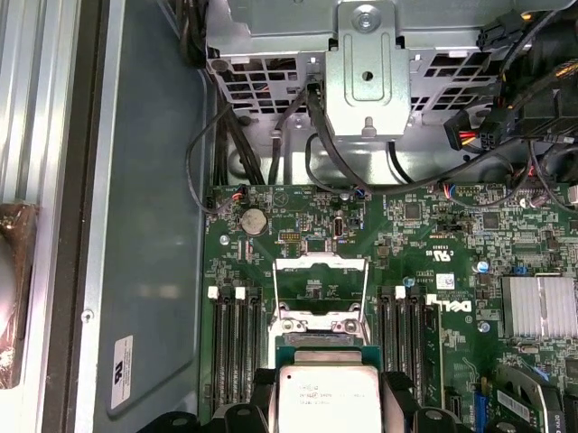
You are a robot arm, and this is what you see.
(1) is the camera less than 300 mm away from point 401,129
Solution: Yes.
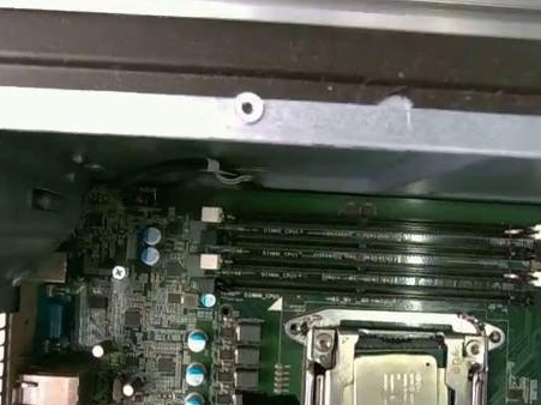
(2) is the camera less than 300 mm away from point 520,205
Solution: Yes.
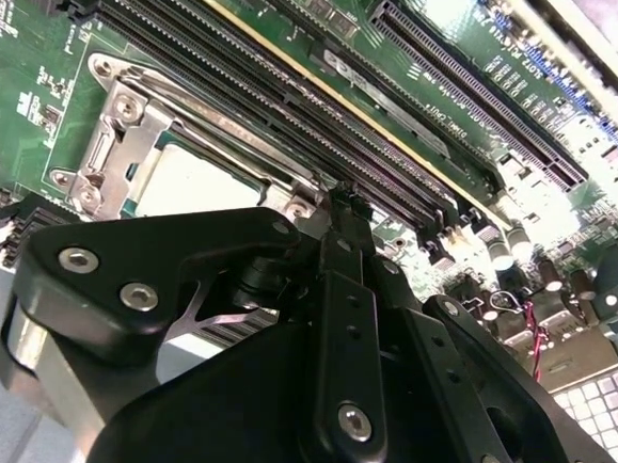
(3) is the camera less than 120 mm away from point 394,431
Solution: Yes.
